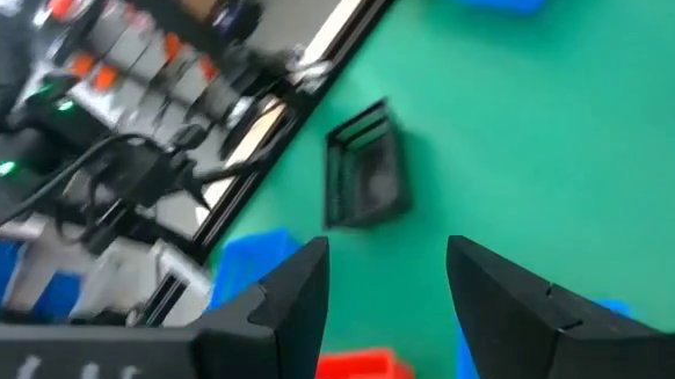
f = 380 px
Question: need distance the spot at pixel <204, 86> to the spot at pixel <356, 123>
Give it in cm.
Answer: I get 251 centimeters.

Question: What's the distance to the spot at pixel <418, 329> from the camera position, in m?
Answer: Depth: 0.38 meters.

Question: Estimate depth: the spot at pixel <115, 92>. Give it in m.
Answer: I'd estimate 2.41 meters.

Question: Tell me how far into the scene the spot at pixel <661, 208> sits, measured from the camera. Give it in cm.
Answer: 27 centimeters or so.

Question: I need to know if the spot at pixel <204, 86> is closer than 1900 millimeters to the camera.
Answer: Nope.

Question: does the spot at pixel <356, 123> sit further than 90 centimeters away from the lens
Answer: Nope.

